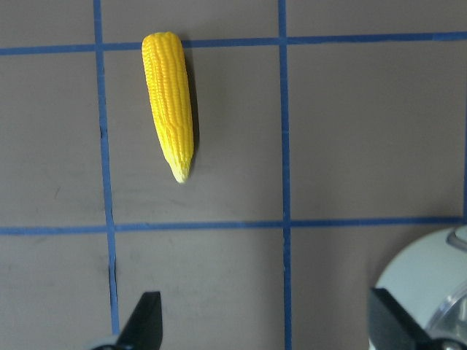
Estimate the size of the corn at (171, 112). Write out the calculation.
Physical size ~ 18.2 cm
Endpoints: (159, 33), (182, 182)
Size in pixels = sqrt((182 - 159)**2 + (182 - 33)**2) = 151 px
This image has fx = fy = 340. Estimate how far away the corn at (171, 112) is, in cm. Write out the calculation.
Depth = focal length * physical size / size in pixels = 340 * 18.2 / 151 = 41.0 cm
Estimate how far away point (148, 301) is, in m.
0.134
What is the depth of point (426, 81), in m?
0.436
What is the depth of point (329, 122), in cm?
44.3
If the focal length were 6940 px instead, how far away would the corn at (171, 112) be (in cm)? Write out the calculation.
Depth = focal length * physical size / size in pixels = 6940 * 18.2 / 151 = 836.5 cm
